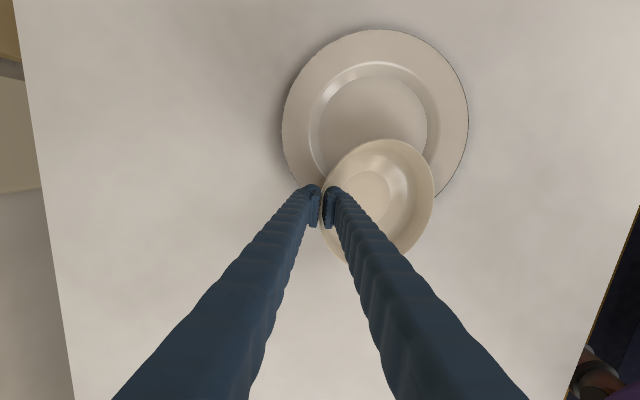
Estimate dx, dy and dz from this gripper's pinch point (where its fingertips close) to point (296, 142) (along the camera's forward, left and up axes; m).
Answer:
(0.068, 0.038, 0.094)

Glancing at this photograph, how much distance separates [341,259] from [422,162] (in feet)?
0.569

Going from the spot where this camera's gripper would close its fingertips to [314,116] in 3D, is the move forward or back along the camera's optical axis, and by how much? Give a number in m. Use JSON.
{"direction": "forward", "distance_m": 0.066}

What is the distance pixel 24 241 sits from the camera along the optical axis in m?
0.731

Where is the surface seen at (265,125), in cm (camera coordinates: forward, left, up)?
(38.3, 8.5, 11.7)

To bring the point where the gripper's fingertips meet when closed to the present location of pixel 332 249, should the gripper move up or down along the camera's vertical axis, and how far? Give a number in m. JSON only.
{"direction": "down", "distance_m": 0.058}

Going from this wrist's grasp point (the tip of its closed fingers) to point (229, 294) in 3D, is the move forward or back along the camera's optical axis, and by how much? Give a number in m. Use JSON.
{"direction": "back", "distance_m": 0.217}

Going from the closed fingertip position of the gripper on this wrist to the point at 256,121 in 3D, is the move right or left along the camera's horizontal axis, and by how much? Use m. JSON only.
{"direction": "left", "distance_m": 0.101}

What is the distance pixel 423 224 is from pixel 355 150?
0.531ft

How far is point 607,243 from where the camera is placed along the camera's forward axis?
1.409 ft

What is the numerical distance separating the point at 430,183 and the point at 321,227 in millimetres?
173

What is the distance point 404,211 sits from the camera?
15.20 inches

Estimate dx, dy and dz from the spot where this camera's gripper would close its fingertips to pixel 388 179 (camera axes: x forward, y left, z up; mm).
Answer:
(69, -102, 38)

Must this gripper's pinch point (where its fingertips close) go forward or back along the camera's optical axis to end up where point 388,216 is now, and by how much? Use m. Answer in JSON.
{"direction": "forward", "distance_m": 0.084}

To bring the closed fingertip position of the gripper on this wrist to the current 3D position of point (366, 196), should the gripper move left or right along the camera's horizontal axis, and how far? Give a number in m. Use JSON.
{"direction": "right", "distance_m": 0.068}

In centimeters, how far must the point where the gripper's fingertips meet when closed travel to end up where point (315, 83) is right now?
18.2

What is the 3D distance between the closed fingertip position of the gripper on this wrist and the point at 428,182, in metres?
0.165

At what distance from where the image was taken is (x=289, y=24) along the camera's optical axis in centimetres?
35.2

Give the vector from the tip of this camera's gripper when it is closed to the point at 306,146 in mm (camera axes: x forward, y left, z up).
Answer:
(71, 23, 88)

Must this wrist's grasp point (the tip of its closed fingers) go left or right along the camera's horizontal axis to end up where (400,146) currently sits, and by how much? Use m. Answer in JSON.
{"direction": "right", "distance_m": 0.105}
